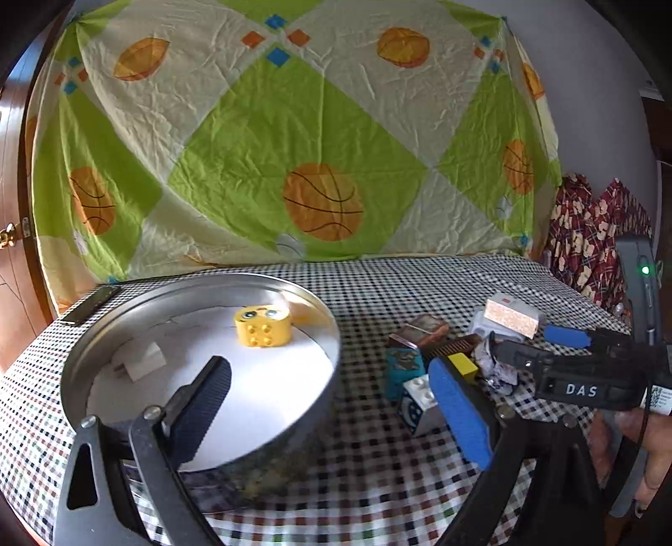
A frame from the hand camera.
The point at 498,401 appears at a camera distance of 0.19 m.
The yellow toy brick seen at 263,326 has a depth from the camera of 0.26 m.
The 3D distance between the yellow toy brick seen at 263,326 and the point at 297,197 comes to 0.29 m.
